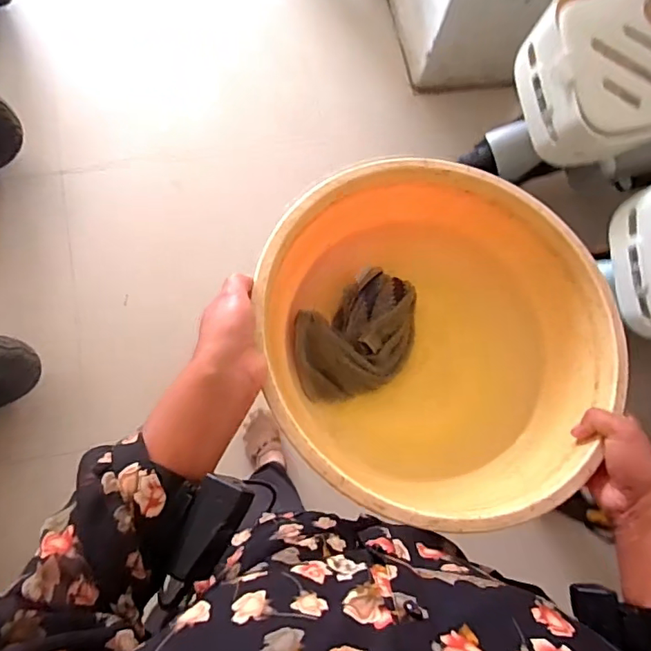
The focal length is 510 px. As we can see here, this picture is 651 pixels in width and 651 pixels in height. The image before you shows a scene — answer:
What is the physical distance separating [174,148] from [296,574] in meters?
1.649

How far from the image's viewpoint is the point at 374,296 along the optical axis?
0.589 metres

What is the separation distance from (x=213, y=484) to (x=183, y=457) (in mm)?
29

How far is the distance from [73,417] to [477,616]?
1.555 metres

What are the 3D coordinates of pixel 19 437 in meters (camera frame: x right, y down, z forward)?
(-0.948, 0.347, 1.590)

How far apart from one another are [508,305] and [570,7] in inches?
27.03

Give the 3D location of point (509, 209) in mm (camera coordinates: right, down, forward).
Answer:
(208, -130, 579)

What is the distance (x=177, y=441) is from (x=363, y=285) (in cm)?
30.9

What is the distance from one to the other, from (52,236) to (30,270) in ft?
0.404

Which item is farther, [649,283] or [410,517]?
[649,283]

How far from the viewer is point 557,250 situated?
1.857 feet

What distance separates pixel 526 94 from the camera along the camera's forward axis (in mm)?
1095

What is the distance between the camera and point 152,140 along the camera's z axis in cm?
168.8

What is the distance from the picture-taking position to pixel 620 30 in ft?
3.249

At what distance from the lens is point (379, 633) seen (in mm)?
257

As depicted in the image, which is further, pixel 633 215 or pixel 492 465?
pixel 633 215

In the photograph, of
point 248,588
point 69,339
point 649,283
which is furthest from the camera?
point 69,339

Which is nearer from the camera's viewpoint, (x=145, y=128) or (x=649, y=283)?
(x=649, y=283)

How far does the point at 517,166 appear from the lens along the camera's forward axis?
1.314m

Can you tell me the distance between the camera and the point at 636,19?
99.6 cm

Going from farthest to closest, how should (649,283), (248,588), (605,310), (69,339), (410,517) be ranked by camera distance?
(69,339) > (649,283) > (605,310) > (410,517) > (248,588)

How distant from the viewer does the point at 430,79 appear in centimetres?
176.4

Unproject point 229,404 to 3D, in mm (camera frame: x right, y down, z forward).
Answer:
(-72, 60, 388)
